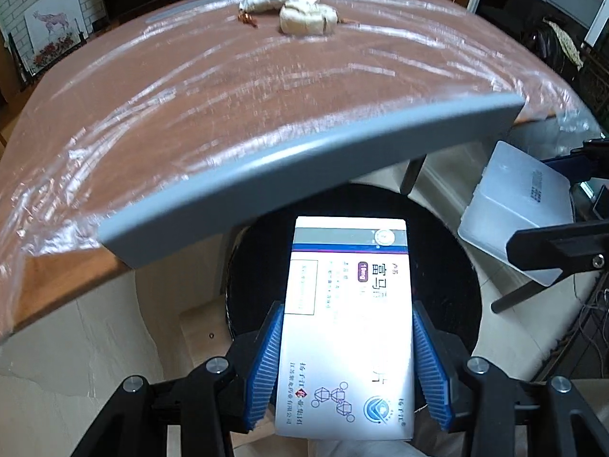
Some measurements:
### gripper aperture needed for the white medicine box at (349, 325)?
It measures about 47 mm.

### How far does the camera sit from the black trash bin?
The camera is 261 mm from the black trash bin.

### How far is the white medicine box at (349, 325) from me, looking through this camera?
Roughly 101 mm from the viewpoint.

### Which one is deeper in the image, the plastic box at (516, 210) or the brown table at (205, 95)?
the brown table

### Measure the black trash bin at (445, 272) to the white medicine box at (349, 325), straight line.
I get 184 mm.

